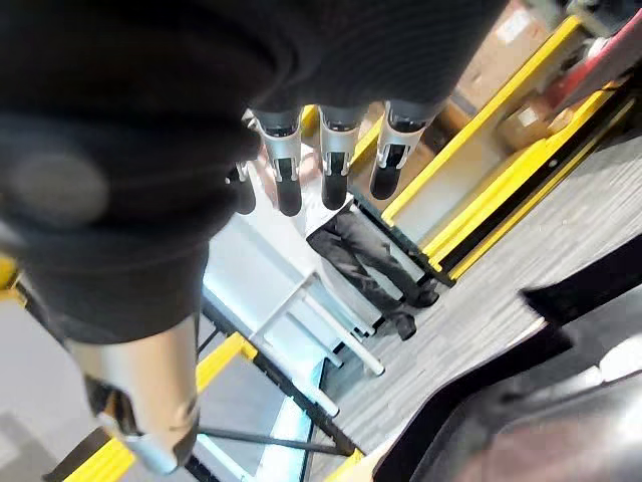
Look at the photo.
Along the camera's viewing axis, the surface at <559, 218> is 1335 millimetres out.
For the surface at <507, 415> versus the surface at <240, 339>, closer to the camera is the surface at <507, 415>.
For the surface at <454, 324> versus the surface at <420, 312>, closer to the camera is the surface at <454, 324>.
Measured from the camera, the surface at <153, 388> is 87 millimetres away.
From the surface at <153, 388> to the surface at <454, 324> it is 1485 millimetres.
